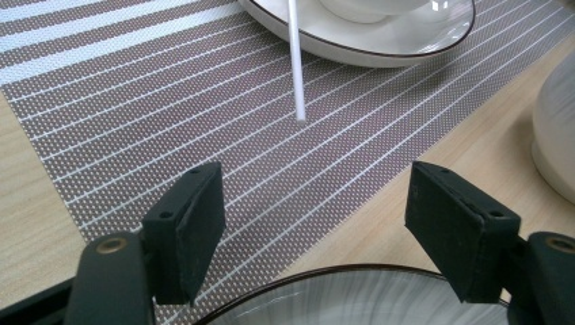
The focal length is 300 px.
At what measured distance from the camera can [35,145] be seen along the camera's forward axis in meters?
0.132

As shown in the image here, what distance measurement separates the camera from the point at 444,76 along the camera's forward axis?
0.212 m

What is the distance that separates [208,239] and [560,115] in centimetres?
18.0

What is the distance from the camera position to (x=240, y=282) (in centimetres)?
12.0

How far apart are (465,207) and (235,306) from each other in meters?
0.064

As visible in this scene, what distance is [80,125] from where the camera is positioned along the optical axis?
14.1cm

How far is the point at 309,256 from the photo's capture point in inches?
5.12

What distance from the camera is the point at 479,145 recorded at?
7.24 inches

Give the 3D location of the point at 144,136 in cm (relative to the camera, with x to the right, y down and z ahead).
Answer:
(-7.0, -1.3, 14.4)

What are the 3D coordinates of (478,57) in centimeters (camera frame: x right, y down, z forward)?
(15.1, -8.4, 23.2)

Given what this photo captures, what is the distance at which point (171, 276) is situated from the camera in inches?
2.59

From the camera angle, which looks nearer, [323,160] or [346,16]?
[323,160]

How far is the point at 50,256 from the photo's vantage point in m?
0.112

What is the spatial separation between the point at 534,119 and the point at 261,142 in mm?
158

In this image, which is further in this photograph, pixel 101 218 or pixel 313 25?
pixel 313 25

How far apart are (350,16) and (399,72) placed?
0.051 meters

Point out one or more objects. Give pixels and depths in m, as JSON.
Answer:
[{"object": "plate", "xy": [353, 301], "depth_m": 0.096}]

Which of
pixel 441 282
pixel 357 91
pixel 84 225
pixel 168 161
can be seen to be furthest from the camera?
pixel 357 91
